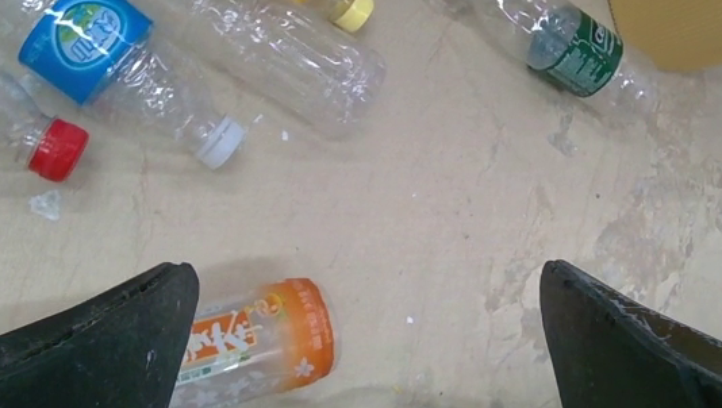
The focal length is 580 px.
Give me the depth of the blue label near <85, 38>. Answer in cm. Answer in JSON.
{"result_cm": 30.3}
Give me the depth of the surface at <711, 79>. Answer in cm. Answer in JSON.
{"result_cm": 66.1}
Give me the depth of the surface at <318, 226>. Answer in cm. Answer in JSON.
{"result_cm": 41.5}
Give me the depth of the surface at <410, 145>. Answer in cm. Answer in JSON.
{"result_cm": 45.7}
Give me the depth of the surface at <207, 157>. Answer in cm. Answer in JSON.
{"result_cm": 35.0}
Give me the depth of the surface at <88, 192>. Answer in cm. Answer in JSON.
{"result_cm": 35.1}
